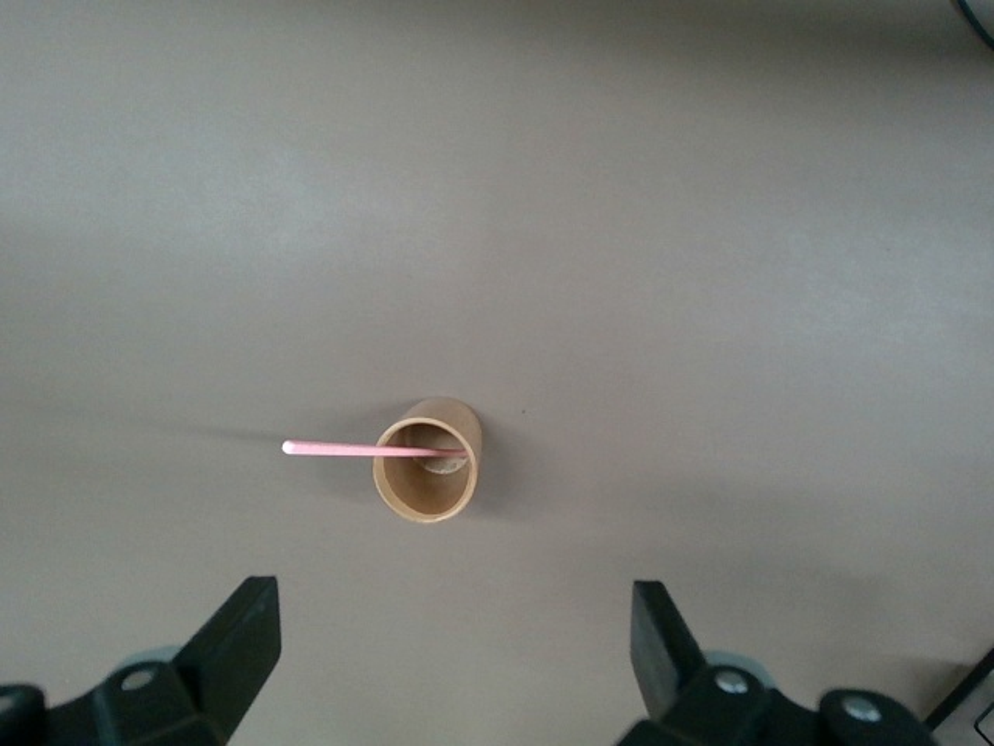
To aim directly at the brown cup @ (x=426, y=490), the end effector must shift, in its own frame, down.
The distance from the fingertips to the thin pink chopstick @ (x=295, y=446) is 24.0 centimeters.
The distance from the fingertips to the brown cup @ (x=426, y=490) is 36.0 centimeters.
